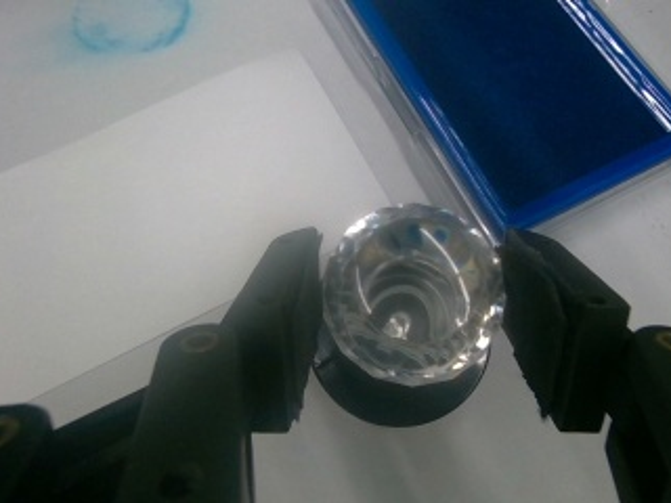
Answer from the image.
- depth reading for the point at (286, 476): 5.4 inches
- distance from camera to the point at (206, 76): 7.3 inches
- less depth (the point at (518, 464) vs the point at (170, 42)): the point at (518, 464)
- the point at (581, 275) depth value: 3.1 inches
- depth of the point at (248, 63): 7.4 inches
